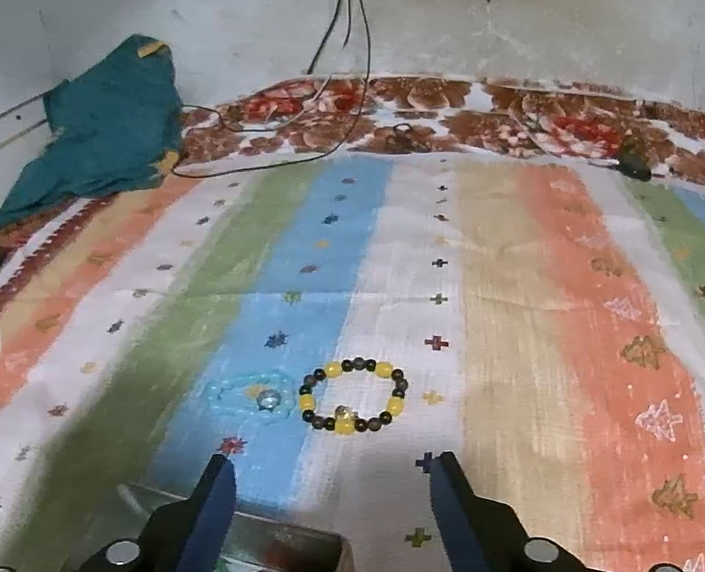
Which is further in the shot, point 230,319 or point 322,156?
point 322,156

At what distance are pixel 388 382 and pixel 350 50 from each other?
897 millimetres

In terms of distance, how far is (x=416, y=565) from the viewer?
0.22 meters

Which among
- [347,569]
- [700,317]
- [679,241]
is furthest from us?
[679,241]

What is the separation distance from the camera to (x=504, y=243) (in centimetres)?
49.7

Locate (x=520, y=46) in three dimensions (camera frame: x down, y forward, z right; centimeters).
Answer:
(-56.1, 87.6, 37.9)

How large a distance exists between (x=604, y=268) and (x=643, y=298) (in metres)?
0.06

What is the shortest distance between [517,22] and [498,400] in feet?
2.98

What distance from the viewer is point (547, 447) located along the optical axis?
0.917ft

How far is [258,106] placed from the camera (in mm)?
1016

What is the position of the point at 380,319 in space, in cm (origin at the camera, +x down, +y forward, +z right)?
(3.0, 40.7, 2.5)

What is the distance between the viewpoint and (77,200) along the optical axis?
819 millimetres

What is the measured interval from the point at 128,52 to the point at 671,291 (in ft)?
4.23

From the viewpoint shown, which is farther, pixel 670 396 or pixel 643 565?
pixel 670 396

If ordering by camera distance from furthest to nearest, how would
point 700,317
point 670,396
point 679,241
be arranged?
point 679,241 > point 700,317 > point 670,396

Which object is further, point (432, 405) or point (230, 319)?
point (230, 319)

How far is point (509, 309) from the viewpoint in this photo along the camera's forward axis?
0.40 m

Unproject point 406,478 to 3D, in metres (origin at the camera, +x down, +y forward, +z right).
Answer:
(0.125, 0.274, 0.036)

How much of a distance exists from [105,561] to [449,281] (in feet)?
1.34

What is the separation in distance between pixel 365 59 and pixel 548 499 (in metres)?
1.00

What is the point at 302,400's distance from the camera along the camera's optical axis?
338 millimetres

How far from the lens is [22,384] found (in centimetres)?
37.8

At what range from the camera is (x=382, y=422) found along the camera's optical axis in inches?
12.31
